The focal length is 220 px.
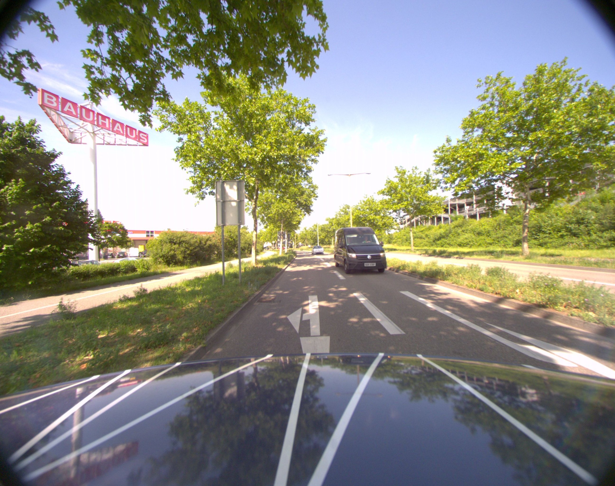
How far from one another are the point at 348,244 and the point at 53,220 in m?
13.3

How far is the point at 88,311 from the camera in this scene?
20.0 ft

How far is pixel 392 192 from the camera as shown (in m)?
31.6

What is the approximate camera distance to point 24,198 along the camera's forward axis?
7288 millimetres

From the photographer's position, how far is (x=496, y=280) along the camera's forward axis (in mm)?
6872

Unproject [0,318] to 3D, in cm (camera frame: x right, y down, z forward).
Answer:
(-822, 196, 576)

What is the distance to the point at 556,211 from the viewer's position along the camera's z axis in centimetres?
2739

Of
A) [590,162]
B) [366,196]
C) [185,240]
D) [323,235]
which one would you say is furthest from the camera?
[323,235]

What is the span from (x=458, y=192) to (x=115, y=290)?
1977 centimetres

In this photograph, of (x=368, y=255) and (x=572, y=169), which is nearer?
(x=368, y=255)

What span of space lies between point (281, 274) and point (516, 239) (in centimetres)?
2963

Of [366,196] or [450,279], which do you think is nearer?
[450,279]

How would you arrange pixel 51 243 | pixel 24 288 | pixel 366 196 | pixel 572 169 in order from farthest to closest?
1. pixel 366 196
2. pixel 572 169
3. pixel 51 243
4. pixel 24 288

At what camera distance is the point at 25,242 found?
7.15m

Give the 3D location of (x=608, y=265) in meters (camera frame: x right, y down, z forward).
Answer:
(13.43, 0.91, 9.69)

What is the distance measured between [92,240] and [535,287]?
56.0 feet

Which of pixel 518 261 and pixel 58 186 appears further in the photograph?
pixel 518 261

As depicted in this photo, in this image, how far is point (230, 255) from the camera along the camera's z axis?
1225 inches

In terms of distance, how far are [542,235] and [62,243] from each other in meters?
39.7

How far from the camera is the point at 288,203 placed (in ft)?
82.3

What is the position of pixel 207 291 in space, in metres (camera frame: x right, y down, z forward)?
(-3.54, 1.60, 7.54)

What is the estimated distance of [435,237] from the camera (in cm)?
4398

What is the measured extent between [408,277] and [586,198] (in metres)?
33.7
